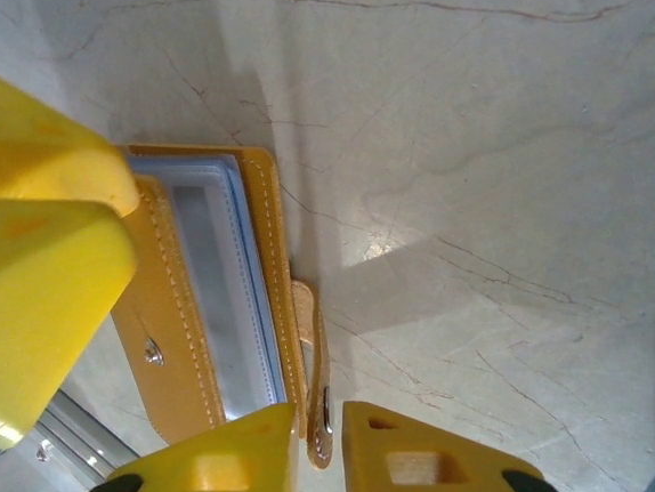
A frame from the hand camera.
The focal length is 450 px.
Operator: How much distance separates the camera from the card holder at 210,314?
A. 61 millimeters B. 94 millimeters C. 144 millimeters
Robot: C. 144 millimeters
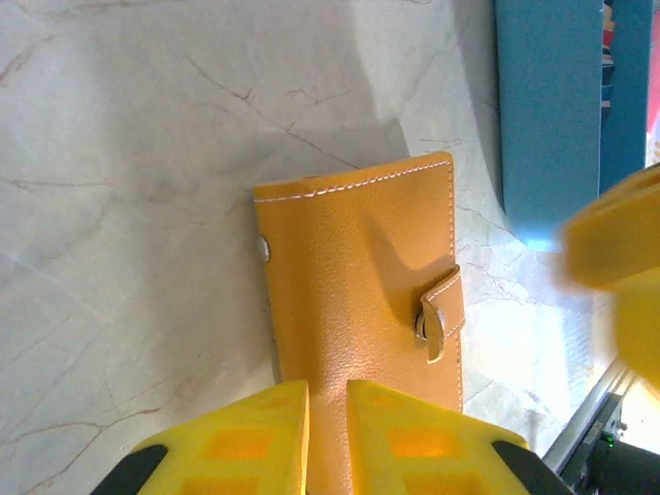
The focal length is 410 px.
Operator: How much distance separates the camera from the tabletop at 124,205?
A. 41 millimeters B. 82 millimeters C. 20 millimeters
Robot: B. 82 millimeters
